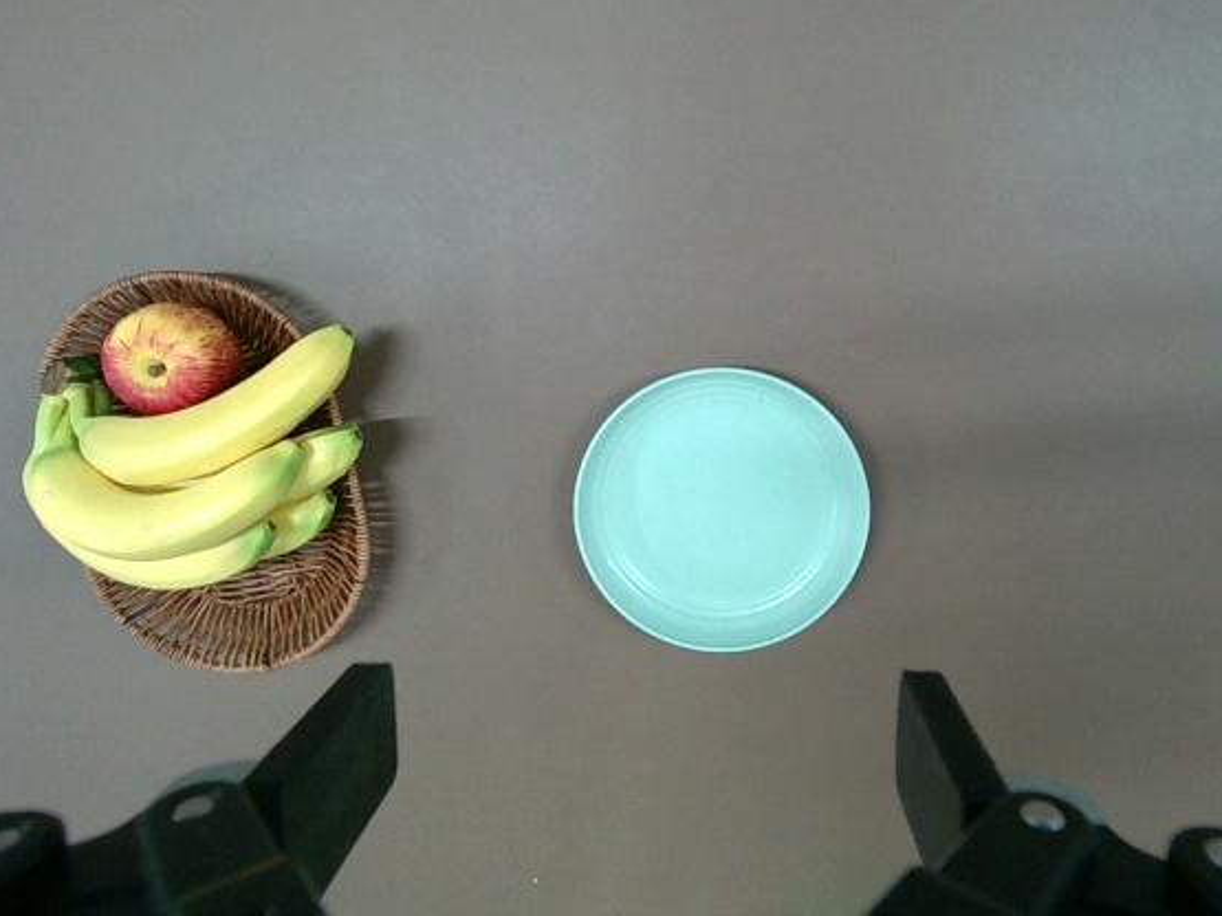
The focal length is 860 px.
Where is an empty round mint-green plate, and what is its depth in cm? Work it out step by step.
Location: (721, 509)
Endpoints: (573, 510), (870, 510)
Size in pixels = 870 − 573 = 297 px
Actual size ≈ 20.1 cm
Depth = focal length × actual size / size in pixels = 860 × 20.1 / 297 = 58.2 cm
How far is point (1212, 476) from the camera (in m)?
0.585
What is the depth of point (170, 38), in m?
0.553
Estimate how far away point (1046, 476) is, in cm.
58.8
